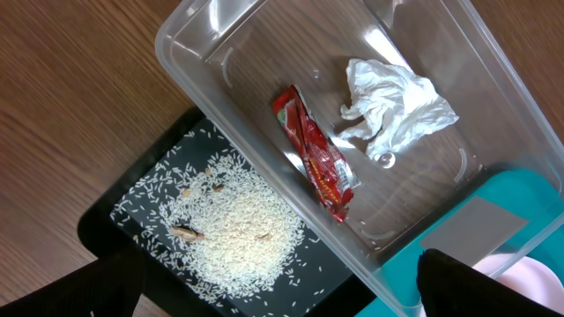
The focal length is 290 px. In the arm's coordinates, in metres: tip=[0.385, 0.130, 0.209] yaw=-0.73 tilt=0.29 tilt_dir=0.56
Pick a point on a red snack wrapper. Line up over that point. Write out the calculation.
Red snack wrapper: pixel (331, 177)
Going straight down, the gripper lands at: (269, 175)
Gap right in the picture ≈ 0.064 m
Gap up in the picture ≈ -0.017 m
Picture right, in the arm's axes = (cos(yaw), sin(yaw)) = (cos(-0.73), sin(-0.73)) = (0.745, -0.667)
Picture up, in the arm's axes = (-sin(yaw), cos(yaw)) = (0.667, 0.745)
Move = gap right × picture right + gap up × picture up = 0.064 × (0.745, -0.667) + (-0.017) × (0.667, 0.745) = (0.036, -0.055) m
New position = tip + move = (0.385, 0.130) + (0.036, -0.055) = (0.421, 0.075) m
Length of the move = √(0.036² + (-0.055)²) = 0.066 m
Already lined up (within 0.02 m)? 0.066 ≥ 0.02, so no
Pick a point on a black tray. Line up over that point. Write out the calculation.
Black tray: pixel (104, 239)
Going straight down, the gripper lands at: (269, 175)
Gap right in the picture ≈ -0.168 m
Gap up in the picture ≈ -0.086 m
Picture right, in the arm's axes = (cos(yaw), sin(yaw)) = (cos(-0.73), sin(-0.73)) = (0.745, -0.667)
Picture up, in the arm's axes = (-sin(yaw), cos(yaw)) = (0.667, 0.745)
Move = gap right × picture right + gap up × picture up = -0.168 × (0.745, -0.667) + (-0.086) × (0.667, 0.745) = (-0.183, 0.048) m
New position = tip + move = (0.385, 0.130) + (-0.183, 0.048) = (0.202, 0.178) m
Length of the move = √((-0.183)² + 0.048²) = 0.189 m
Already lined up (within 0.02 m)? 0.189 ≥ 0.02, so no
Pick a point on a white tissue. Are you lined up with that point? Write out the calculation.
White tissue: pixel (404, 110)
Going straight down, the gripper lands at: (269, 175)
Gap right in the picture ≈ 0.117 m
Gap up in the picture ≈ 0.049 m
Picture right, in the arm's axes = (cos(yaw), sin(yaw)) = (cos(-0.73), sin(-0.73)) = (0.745, -0.667)
Picture up, in the arm's axes = (-sin(yaw), cos(yaw)) = (0.667, 0.745)
Move = gap right × picture right + gap up × picture up = 0.117 × (0.745, -0.667) + 0.049 × (0.667, 0.745) = (0.120, -0.042) m
New position = tip + move = (0.385, 0.130) + (0.120, -0.042) = (0.505, 0.088) m
Length of the move = √(0.120² + (-0.042)²) = 0.127 m
Lined up (within 0.02 m)? 0.127 ≥ 0.02, so no
